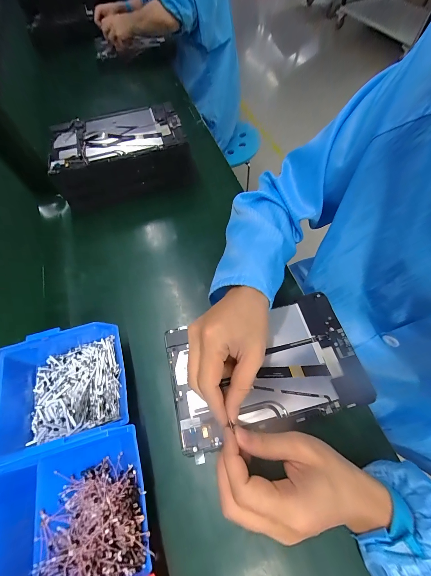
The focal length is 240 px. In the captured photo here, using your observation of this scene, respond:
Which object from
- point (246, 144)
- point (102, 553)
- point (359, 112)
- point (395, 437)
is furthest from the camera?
point (246, 144)

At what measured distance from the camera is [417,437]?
0.290m

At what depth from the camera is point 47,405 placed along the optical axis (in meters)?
0.295

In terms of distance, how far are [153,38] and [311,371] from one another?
98.4 centimetres

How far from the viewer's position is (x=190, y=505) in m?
0.278

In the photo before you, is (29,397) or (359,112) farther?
(29,397)

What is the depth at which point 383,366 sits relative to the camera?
346mm

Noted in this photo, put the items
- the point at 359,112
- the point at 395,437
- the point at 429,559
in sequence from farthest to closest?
the point at 395,437, the point at 359,112, the point at 429,559

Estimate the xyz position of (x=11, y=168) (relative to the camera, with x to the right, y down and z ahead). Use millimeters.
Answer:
(-377, -219, 445)

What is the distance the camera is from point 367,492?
211 mm

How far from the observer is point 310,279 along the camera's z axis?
403 millimetres

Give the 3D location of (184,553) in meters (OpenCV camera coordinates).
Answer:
(-0.033, 0.282, 0.257)

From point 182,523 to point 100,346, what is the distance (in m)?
0.225

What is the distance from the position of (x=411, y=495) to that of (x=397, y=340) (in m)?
0.170

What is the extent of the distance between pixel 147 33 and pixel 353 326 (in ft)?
3.175

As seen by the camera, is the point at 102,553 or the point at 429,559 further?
the point at 102,553

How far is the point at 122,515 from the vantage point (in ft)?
0.759

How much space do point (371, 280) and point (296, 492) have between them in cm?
26.3

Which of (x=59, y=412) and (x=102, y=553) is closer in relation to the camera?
(x=102, y=553)

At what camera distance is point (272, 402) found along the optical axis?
0.988 feet

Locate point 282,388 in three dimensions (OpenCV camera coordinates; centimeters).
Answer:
(8.6, 12.8, 30.8)

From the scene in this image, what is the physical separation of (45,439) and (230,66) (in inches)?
38.57

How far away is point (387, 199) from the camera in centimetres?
26.4
